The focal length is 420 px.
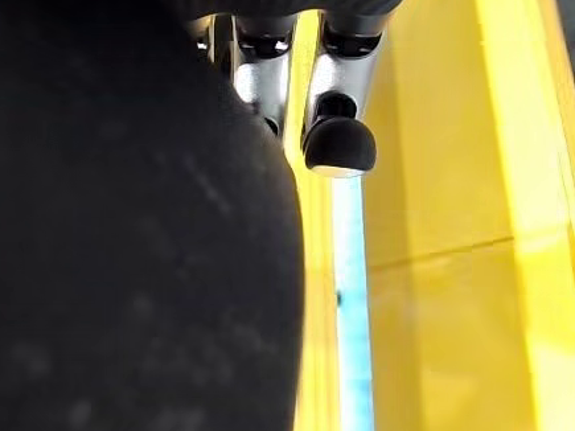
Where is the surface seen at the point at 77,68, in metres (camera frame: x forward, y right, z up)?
(0.042, -0.022, 0.016)

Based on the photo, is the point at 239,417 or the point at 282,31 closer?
the point at 239,417

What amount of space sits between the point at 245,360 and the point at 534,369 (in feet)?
2.299

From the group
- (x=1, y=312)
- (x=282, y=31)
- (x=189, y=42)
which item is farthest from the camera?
(x=282, y=31)

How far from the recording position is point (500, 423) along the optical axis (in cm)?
66.2

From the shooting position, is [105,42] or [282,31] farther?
[282,31]

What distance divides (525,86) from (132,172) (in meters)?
0.753

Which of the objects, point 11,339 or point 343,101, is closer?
point 11,339

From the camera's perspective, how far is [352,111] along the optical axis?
123 millimetres

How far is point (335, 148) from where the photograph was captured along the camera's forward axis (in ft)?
0.378

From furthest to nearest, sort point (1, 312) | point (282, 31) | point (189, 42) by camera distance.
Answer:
point (282, 31) > point (189, 42) > point (1, 312)

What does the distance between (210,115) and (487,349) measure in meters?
0.750

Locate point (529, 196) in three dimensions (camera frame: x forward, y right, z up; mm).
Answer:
(652, 348, 28)

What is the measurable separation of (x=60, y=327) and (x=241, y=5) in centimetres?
6.8

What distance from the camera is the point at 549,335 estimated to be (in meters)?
0.606

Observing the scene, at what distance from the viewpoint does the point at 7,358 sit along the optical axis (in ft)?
0.107

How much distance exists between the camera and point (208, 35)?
113 mm

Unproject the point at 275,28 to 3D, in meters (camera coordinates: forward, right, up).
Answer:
(0.106, -0.003, 0.047)

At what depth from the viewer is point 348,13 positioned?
9.1 cm

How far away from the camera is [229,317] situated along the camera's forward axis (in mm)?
42

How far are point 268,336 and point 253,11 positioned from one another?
6.5cm

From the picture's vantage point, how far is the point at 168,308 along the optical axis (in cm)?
4.0
